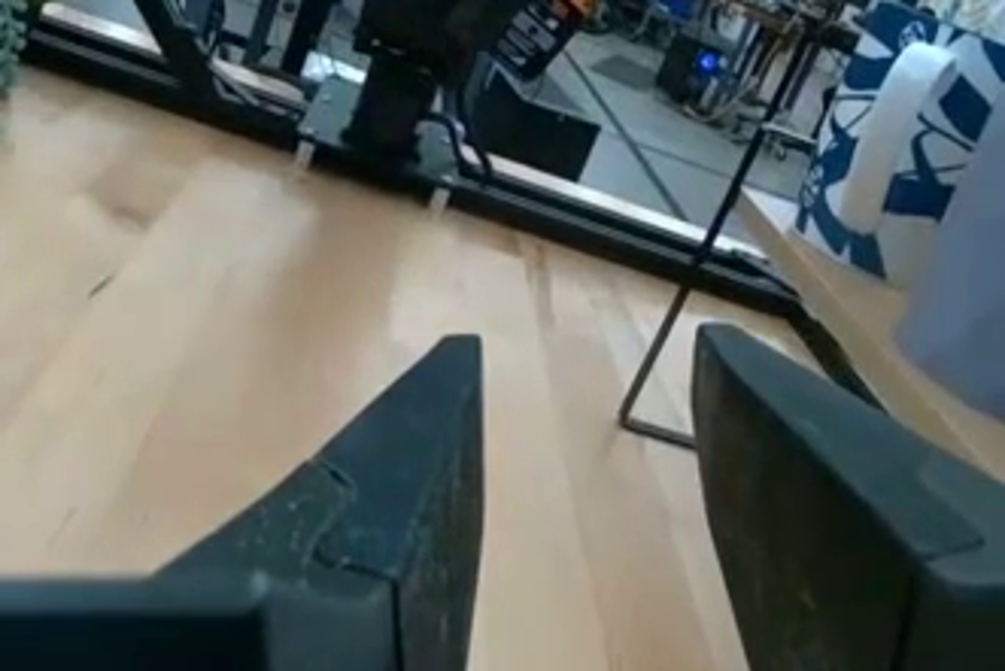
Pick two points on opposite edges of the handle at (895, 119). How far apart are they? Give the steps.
Actual span ≈ 7.7 cm
Endpoints: (846, 225), (930, 46)
Apparent span = √((930 − 846)² + (225 − 46)²) = 198 px
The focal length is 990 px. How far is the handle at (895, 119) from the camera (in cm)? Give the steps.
Distance from the camera = focal length × actual span / apparent span = 990 × 7.7 / 198 = 38.5 cm
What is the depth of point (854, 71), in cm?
42.5
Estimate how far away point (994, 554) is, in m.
0.06
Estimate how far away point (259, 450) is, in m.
0.41
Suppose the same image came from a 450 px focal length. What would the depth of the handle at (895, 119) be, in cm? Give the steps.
Distance from the camera = focal length × actual span / apparent span = 450 × 7.7 / 198 = 17.5 cm
